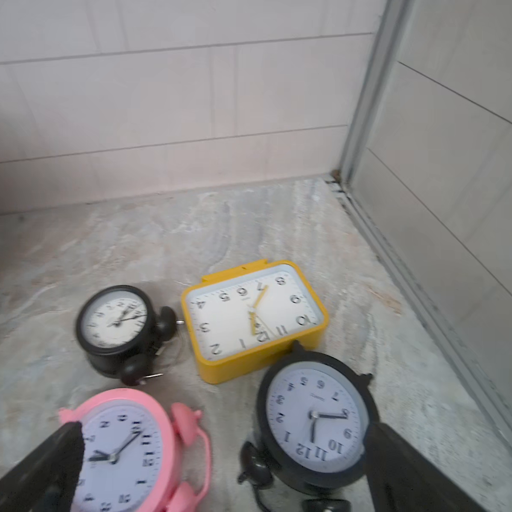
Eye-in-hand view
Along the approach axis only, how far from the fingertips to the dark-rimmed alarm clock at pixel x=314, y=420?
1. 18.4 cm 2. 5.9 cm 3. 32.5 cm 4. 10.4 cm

4

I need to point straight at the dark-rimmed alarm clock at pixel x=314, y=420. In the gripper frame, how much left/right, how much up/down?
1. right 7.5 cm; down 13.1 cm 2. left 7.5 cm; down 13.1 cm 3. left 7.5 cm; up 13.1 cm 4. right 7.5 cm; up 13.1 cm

1

